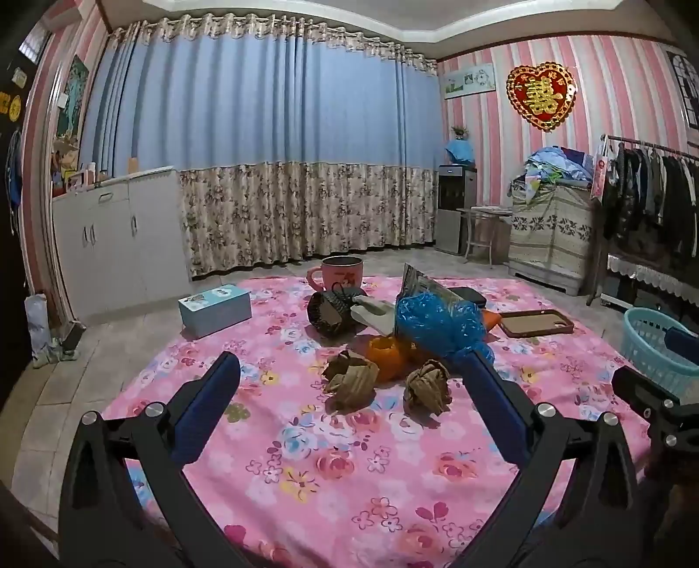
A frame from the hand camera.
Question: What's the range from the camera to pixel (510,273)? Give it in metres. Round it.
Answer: Pixel (510,273) sits about 2.0 m away.

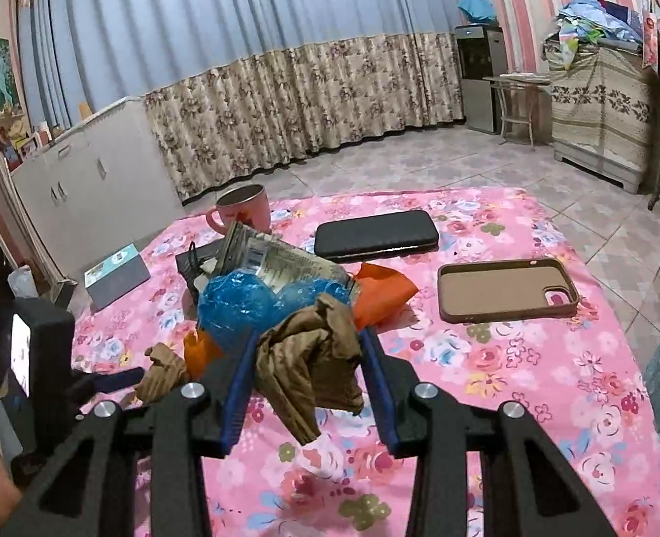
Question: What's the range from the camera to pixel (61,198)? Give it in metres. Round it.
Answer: Pixel (61,198) sits about 1.2 m away.

